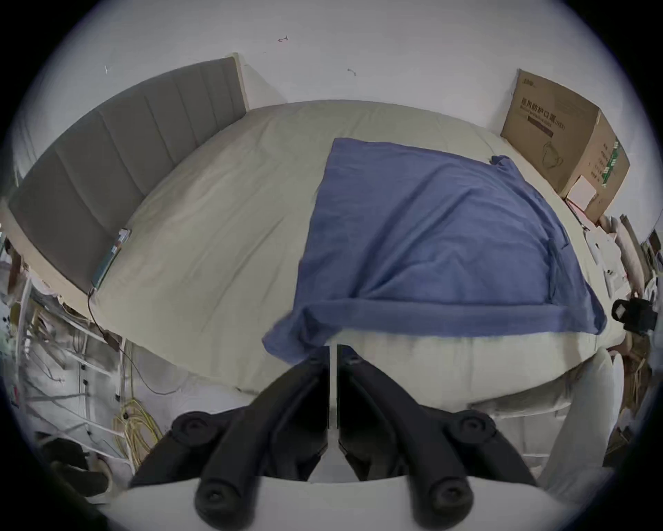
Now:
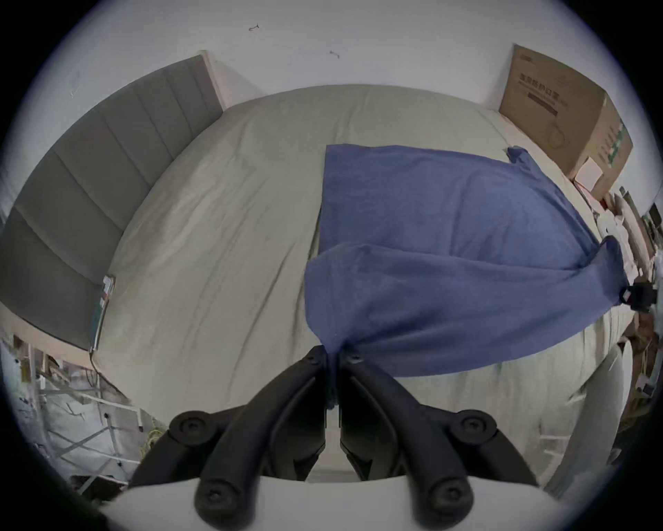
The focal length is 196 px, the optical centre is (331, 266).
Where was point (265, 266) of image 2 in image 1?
[269, 220]
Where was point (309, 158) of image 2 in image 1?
[317, 152]
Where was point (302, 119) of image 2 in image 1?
[316, 123]
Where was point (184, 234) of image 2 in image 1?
[204, 198]
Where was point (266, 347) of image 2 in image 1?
[258, 275]
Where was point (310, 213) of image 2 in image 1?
[310, 188]
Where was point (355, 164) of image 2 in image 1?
[353, 157]
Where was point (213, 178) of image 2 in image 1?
[234, 161]
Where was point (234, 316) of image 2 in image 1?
[237, 253]
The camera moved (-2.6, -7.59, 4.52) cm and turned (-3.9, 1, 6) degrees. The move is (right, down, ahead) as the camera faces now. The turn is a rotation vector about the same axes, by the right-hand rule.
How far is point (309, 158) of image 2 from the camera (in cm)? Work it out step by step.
Same point in image 1: (317, 152)
Lens distortion: too large to triangulate
Estimated depth ≈ 32.0 cm
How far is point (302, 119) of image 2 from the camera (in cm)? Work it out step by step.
Same point in image 1: (316, 123)
Lens distortion: too large to triangulate
Estimated depth ≈ 42.8 cm
